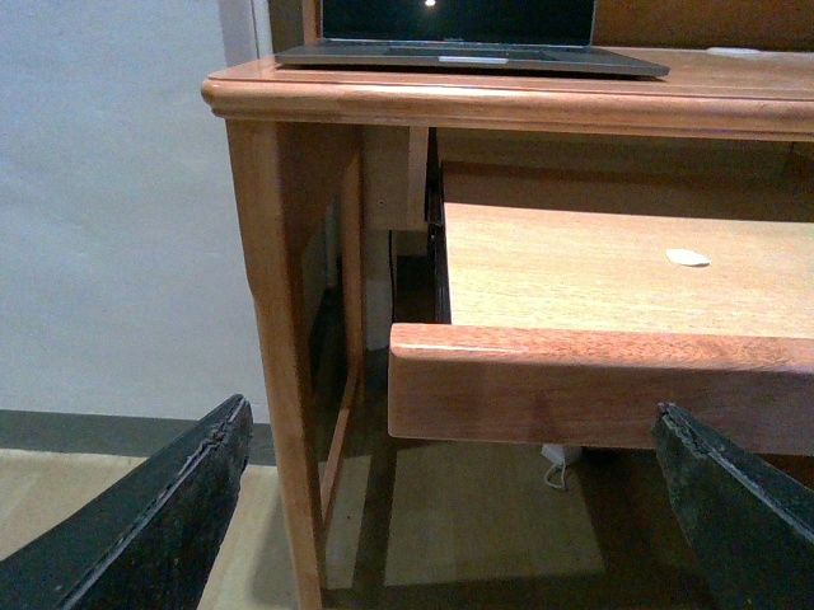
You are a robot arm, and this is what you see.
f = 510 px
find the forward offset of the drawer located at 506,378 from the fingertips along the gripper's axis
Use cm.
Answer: About 7.7 centimeters.
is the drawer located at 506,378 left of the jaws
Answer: No.
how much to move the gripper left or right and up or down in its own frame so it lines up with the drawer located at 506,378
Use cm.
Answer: 2.9 centimeters to the right and 4.9 centimeters down.
